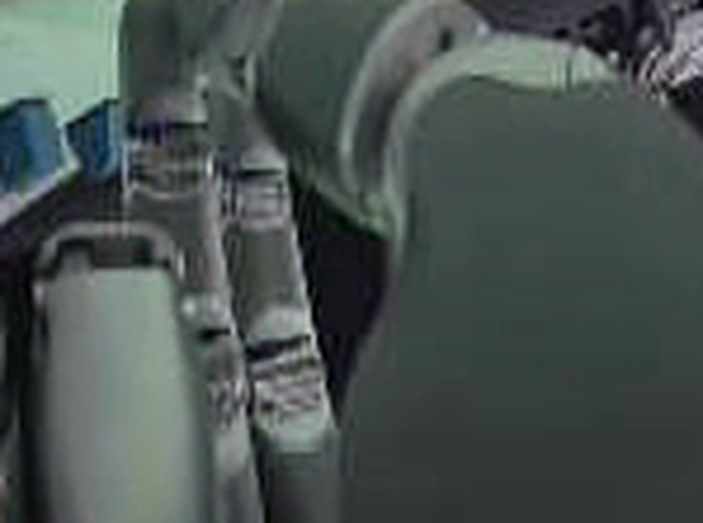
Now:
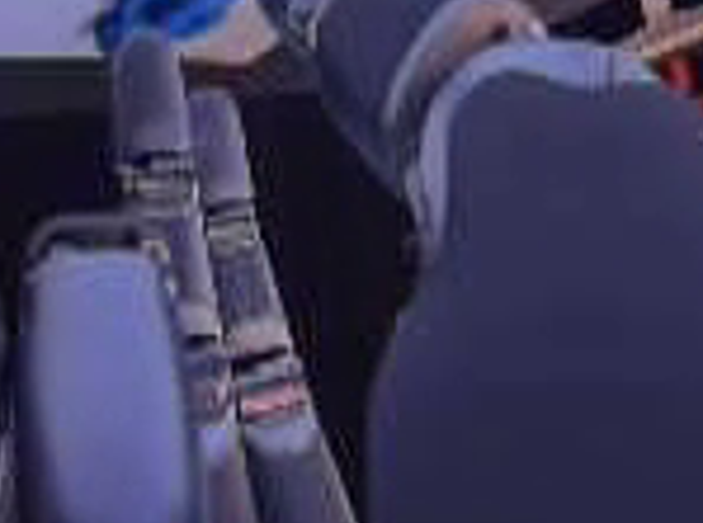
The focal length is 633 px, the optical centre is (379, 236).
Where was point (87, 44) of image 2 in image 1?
out of view
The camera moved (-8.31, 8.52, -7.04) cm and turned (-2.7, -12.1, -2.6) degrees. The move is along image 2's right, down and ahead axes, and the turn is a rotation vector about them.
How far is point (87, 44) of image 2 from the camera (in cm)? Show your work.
Same point in image 1: out of view, so can't triangulate
Estimated depth: about 29.3 cm
